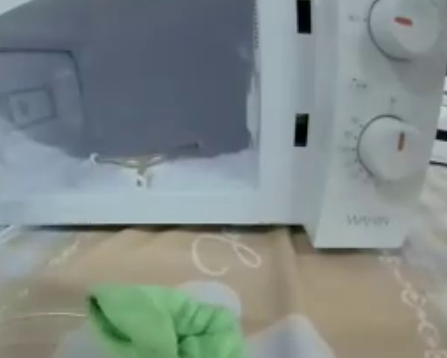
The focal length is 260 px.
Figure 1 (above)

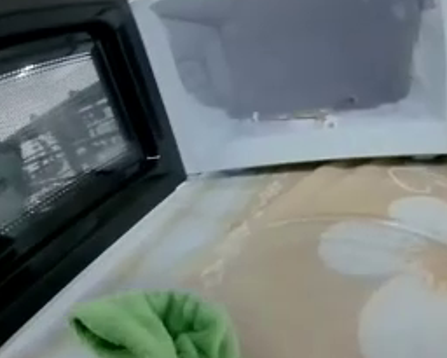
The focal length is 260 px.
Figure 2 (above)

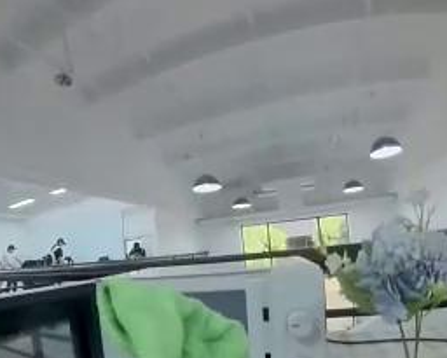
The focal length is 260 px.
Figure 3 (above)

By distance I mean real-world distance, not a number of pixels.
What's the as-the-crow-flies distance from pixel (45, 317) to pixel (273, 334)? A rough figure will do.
about 0.38 m
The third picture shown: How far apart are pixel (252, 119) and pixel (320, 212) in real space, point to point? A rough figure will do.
about 2.97 m
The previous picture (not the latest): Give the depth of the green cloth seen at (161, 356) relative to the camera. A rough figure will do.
about 0.09 m
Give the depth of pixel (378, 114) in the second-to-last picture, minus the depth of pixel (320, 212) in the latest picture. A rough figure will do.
-6.06 m
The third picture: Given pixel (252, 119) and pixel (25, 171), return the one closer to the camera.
pixel (25, 171)
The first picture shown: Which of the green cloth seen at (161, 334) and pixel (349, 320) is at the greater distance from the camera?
pixel (349, 320)
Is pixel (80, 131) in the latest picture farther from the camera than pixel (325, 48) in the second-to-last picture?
yes
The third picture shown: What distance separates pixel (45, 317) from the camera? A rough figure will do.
about 0.33 m
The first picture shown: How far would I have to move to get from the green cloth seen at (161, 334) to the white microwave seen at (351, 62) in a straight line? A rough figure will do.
about 0.18 m
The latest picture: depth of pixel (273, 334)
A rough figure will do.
about 0.37 m
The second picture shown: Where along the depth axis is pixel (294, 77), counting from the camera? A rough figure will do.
about 0.44 m
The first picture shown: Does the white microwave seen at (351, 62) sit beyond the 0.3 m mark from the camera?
no
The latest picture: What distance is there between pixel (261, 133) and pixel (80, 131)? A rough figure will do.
about 3.47 m
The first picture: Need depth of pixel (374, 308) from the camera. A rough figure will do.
about 0.16 m
